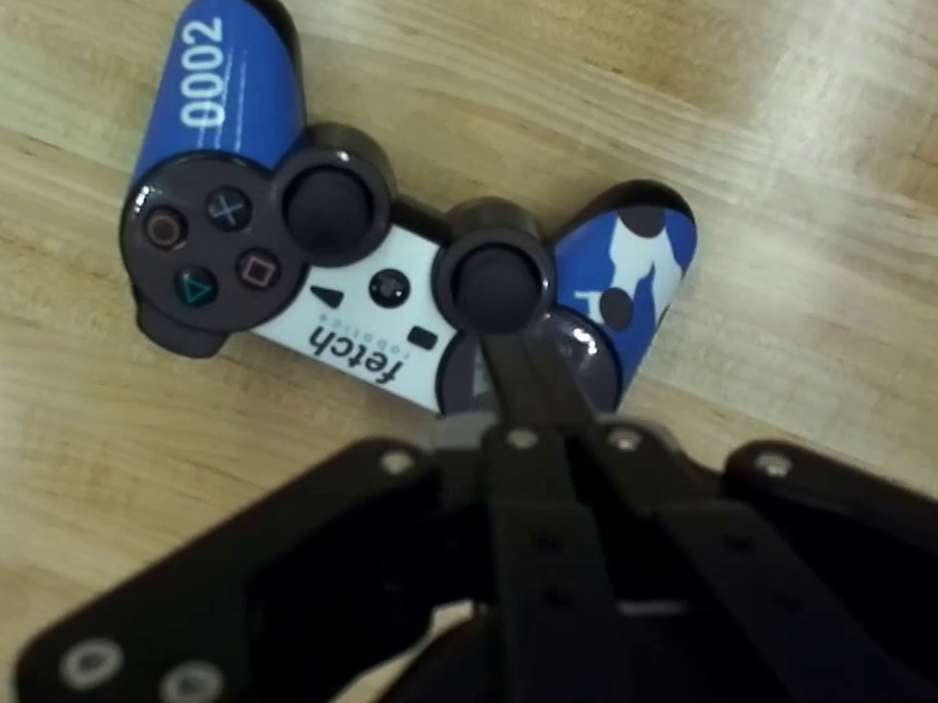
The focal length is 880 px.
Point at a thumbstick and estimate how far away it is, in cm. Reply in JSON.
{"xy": [494, 288], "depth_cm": 21.9}
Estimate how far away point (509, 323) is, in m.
0.222
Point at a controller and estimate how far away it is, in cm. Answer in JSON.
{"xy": [282, 248], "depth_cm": 22.2}
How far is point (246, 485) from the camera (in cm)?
28.6
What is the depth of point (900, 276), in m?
0.270
